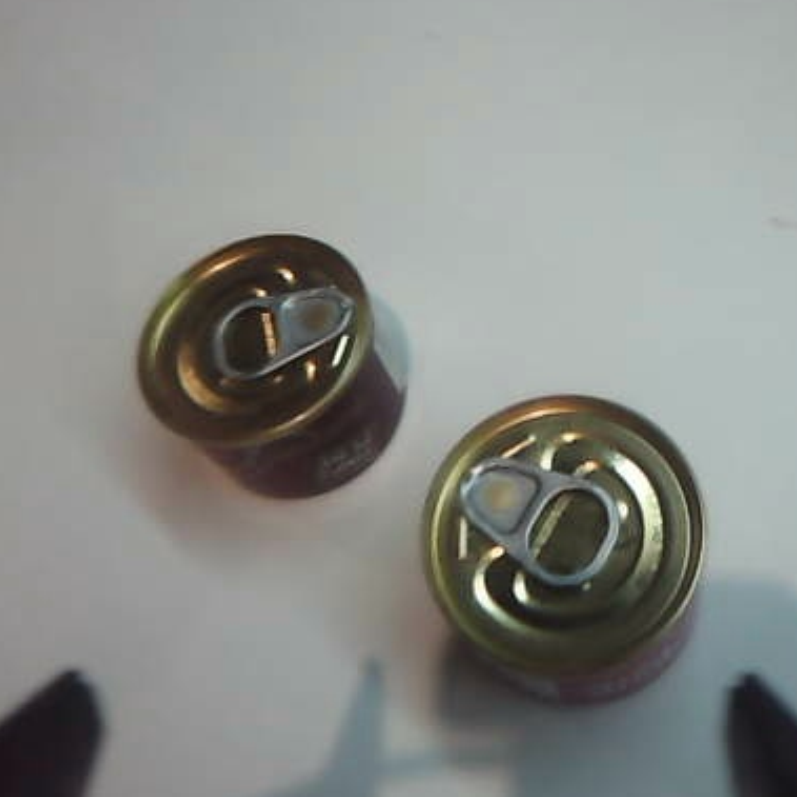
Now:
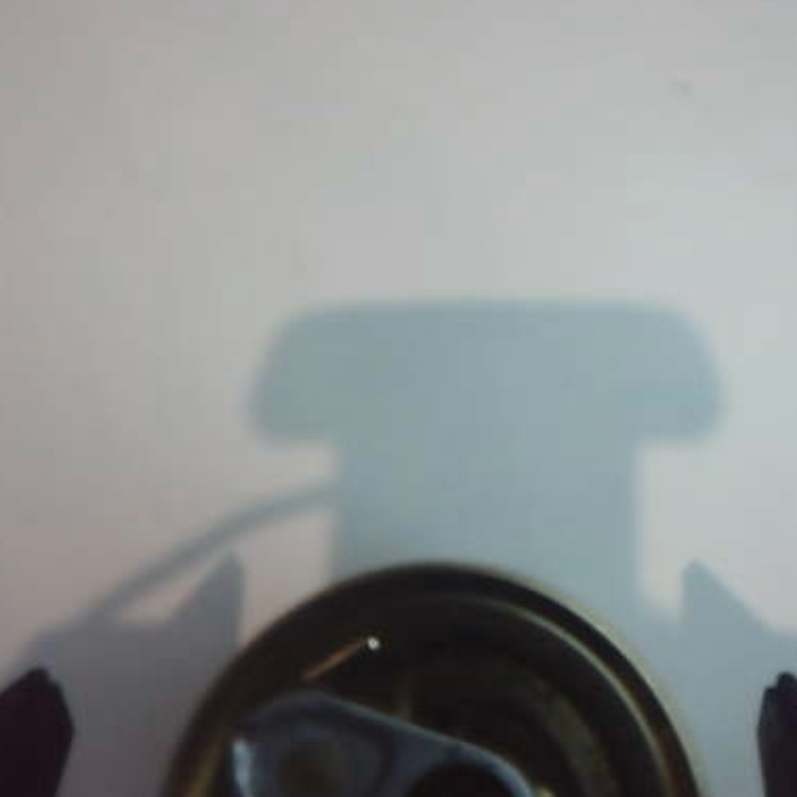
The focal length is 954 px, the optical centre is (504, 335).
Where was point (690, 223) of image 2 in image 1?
[445, 107]
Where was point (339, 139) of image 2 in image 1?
[225, 103]
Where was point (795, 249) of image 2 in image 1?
[512, 108]
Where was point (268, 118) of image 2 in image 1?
[181, 100]
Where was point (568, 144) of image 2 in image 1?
[367, 79]
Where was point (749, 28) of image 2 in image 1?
out of view
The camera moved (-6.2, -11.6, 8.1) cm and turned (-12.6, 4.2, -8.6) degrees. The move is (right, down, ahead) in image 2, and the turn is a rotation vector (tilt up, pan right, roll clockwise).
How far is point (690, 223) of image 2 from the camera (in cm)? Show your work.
Same point in image 1: (445, 107)
Lens distortion: small
Corrected for the turn = (445, 107) rotated by (12.6, -4.2, 8.6) degrees = (421, -145)
Shift in y = -145 - 223 = -368 px
Pixels from centre = -145 - 335 = -480 px
Depth = (focal length * move down - pixels from centre * move ahead) / shift = (954 * (-11.6) - (-480) * 8.1) / (-368) = (-11066.4 - (-3888)) / (-368) = -7178.4 / (-368) = 19.5 cm
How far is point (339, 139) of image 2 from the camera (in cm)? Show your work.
Same point in image 1: (225, 103)
Lens distortion: small
Corrected for the turn = (225, 103) rotated by (12.6, -4.2, 8.6) degrees = (178, -196)
Shift in y = -196 - 139 = -335 px
Pixels from centre = -196 - 335 = -531 px
Depth = (focal length * move down - pixels from centre * move ahead) / shift = (954 * (-11.6) - (-531) * 8.1) / (-335) = (-11066.4 - (-4301.1)) / (-335) = -6765.3 / (-335) = 20.2 cm
